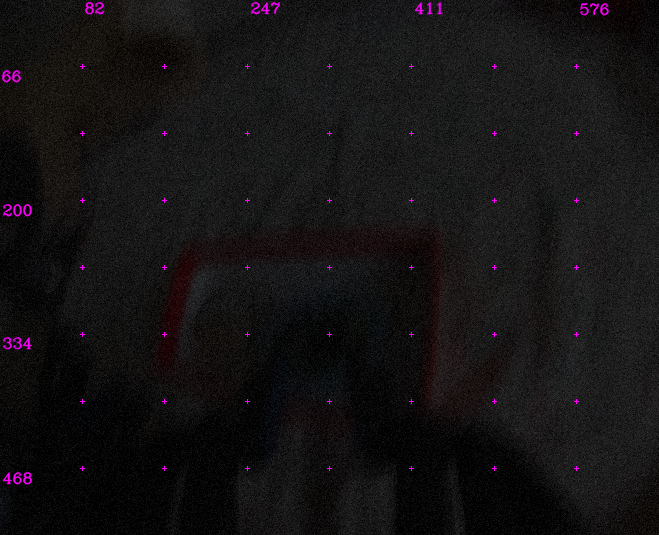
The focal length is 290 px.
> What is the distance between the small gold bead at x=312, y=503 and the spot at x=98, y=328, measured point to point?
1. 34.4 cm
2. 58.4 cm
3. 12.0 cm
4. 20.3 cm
1
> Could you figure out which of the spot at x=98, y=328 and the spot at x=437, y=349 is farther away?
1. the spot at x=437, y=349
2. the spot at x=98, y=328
2
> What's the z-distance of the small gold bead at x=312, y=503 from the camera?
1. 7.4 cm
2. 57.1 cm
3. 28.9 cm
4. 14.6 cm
4
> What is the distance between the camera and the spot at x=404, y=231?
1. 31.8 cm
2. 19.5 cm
2
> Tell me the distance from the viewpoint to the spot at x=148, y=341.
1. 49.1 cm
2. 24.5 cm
2
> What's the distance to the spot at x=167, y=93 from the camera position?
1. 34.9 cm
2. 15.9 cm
1
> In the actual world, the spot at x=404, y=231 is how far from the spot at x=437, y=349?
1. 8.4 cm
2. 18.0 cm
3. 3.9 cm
1
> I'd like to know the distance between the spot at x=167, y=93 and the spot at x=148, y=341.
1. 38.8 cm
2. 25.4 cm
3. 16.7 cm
1
